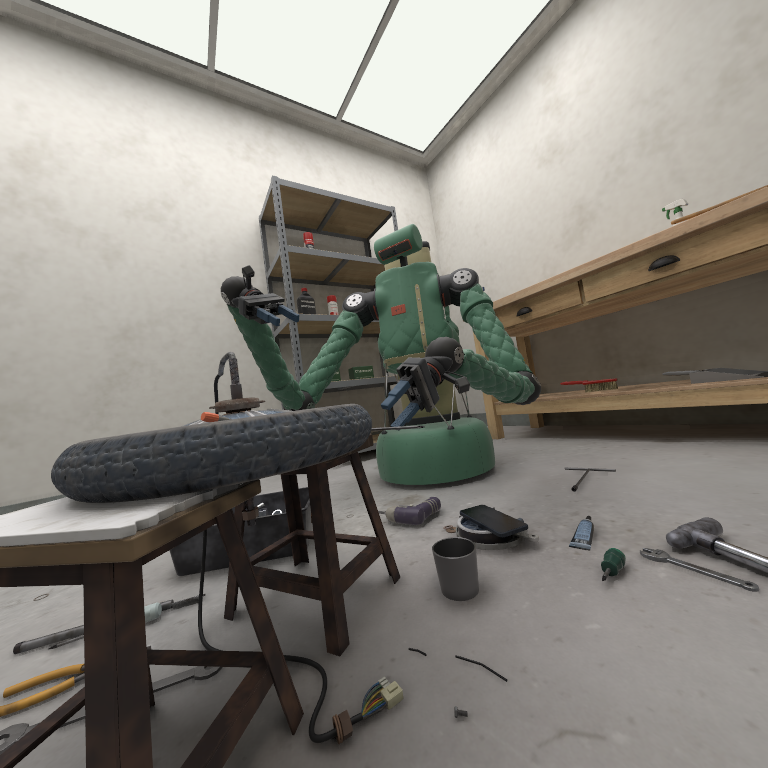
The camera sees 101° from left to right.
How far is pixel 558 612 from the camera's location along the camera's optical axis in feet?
1.575

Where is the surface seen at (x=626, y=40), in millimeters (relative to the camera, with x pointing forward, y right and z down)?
(1788, 1388, -1966)

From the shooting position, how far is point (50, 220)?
1685 mm

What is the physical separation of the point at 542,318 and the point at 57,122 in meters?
2.938

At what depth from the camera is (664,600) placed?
1.555 ft

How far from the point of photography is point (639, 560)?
0.580 metres

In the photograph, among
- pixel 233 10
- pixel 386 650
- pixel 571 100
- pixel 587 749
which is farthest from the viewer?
pixel 571 100

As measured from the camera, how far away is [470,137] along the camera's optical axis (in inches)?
108.12

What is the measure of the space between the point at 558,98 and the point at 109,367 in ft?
10.828

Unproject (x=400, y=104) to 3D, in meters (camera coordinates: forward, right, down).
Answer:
(2.507, 0.132, -2.243)

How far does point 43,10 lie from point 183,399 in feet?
7.145

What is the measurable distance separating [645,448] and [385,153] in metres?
3.179

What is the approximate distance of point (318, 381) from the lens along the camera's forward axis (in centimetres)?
125.8

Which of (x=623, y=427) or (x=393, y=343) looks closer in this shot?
(x=393, y=343)

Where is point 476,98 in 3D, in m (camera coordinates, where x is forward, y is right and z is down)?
(2.554, 0.756, -2.335)

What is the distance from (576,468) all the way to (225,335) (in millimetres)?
2085

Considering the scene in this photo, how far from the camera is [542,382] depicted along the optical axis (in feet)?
7.851

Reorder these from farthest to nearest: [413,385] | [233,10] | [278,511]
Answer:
[233,10] → [278,511] → [413,385]

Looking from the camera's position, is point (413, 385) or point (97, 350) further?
point (97, 350)

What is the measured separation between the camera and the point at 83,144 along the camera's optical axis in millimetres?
1798

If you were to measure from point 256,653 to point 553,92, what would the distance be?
3198 millimetres

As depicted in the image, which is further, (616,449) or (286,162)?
(286,162)

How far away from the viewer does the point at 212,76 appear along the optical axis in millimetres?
2091
